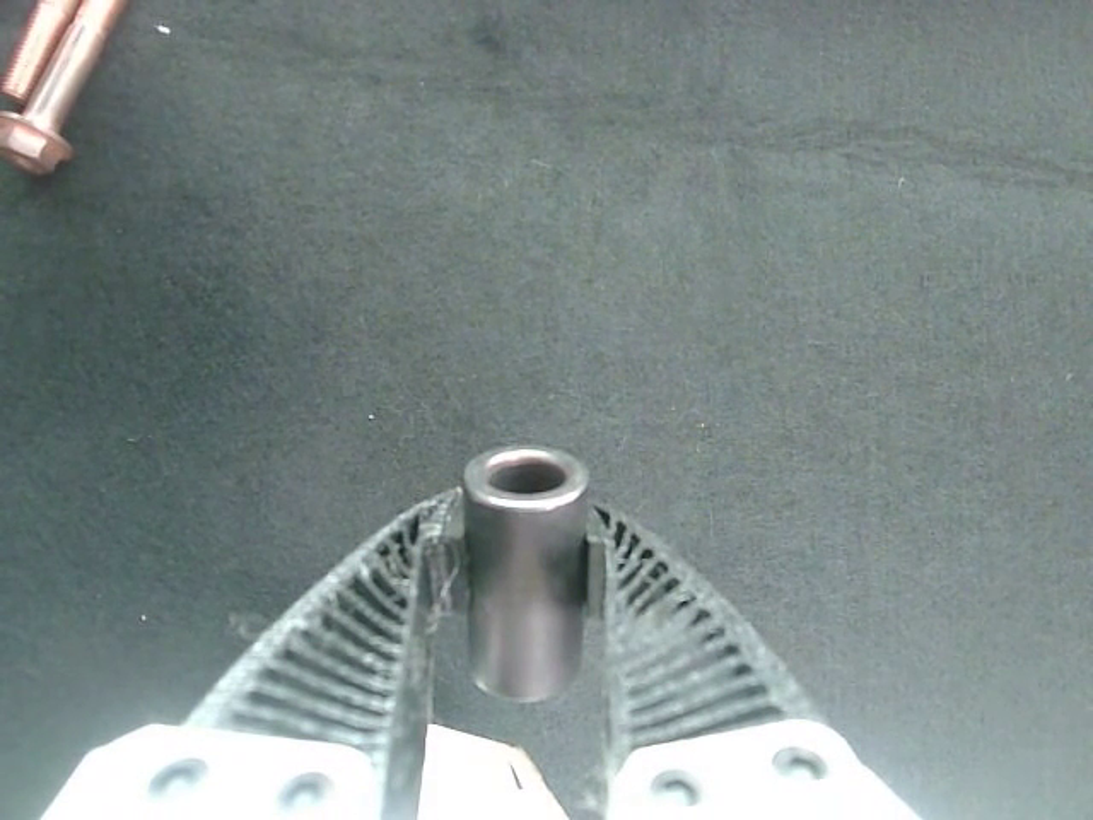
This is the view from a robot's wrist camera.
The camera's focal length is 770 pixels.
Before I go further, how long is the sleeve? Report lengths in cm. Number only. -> 4.3
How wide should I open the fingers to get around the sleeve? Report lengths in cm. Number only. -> 1.9
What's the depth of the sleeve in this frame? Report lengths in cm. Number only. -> 12.1
